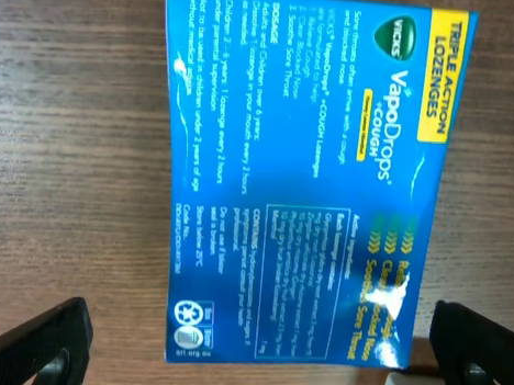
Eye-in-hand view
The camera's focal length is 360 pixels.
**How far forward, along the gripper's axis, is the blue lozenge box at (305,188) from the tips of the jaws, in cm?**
2.0 centimetres.

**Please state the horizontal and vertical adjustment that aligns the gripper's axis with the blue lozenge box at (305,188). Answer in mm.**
Right 10 millimetres and up 29 millimetres.

